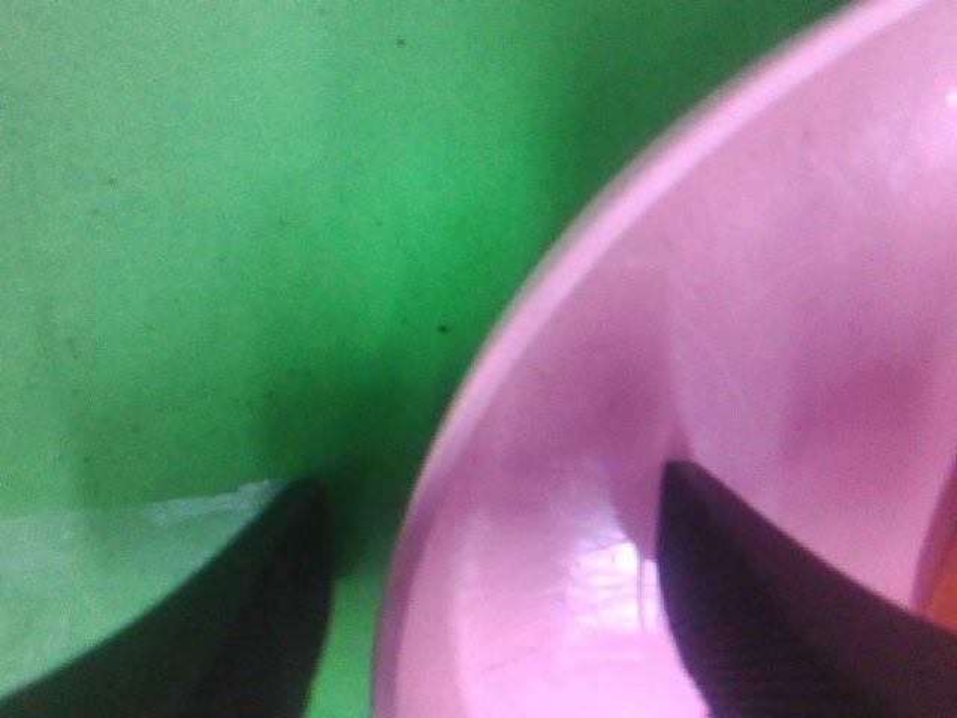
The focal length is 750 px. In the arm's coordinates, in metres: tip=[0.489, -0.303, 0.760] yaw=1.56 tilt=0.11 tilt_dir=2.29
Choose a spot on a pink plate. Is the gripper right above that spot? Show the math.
Pink plate: pixel (717, 299)
Going straight down, the gripper lands at: (481, 525)
Offset right in the picture ≈ 0.034 m
Offset up in the picture ≈ 0.037 m
Picture right, in the arm's axes = (cos(yaw), sin(yaw)) = (cos(1.56), sin(1.56)) = (0.011, 1.000)
Picture up, in the arm's axes = (-sin(yaw), cos(yaw)) = (-1.000, 0.011)
Move = offset right × picture right + offset up × picture up = 0.034 × (0.011, 1.000) + 0.037 × (-1.000, 0.011) = (-0.037, 0.034) m
Goal = tip + move = (0.489, -0.303) + (-0.037, 0.034) = (0.452, -0.269) m
Length of the move = √((-0.037)² + 0.034²) = 0.050 m
Lined up (within 0.02 m)? 0.050 ≥ 0.02, so no
